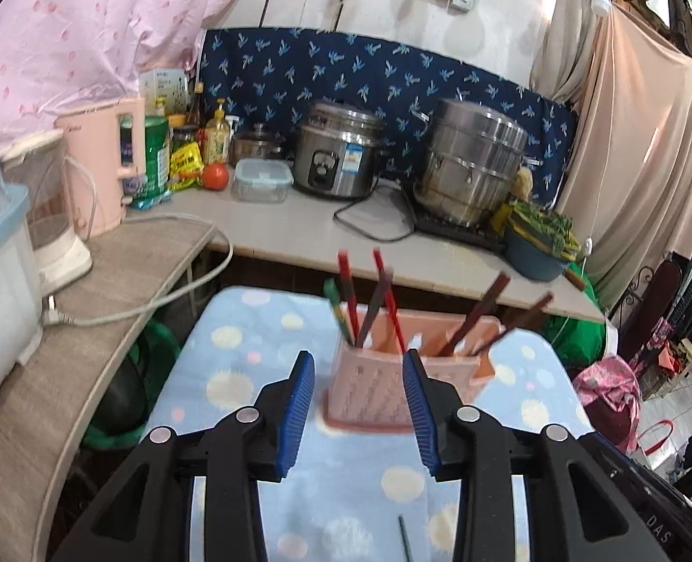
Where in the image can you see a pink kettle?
(101, 166)

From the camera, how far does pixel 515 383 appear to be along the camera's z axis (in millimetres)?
432

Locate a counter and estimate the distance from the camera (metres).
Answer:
(307, 225), 0.673 metres

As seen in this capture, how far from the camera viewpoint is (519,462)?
6.2 centimetres

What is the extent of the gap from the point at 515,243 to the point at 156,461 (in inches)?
33.16

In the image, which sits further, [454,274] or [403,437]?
[454,274]

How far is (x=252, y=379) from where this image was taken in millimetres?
368

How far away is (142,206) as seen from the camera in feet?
1.853

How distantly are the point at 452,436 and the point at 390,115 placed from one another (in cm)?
105.3

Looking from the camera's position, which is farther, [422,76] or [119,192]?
[422,76]

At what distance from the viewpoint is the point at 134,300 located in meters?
0.335

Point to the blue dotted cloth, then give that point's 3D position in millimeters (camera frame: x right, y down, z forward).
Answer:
[238,377], at (-142, 127, 366)

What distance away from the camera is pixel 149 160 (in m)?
0.526

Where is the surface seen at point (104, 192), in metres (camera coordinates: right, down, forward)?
(-0.446, -0.159, 0.404)

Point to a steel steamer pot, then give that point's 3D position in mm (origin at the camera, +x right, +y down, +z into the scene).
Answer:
(469,166), at (295, -276, 646)

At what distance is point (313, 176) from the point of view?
2.499 ft

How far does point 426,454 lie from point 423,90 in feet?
3.508

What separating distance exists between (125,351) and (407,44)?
120.6 centimetres

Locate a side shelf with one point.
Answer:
(62, 362)

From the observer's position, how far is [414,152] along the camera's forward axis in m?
1.015

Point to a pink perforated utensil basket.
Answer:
(395, 377)

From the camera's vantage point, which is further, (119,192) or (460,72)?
(460,72)

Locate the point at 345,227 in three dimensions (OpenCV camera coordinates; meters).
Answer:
(-0.001, -0.127, 0.705)
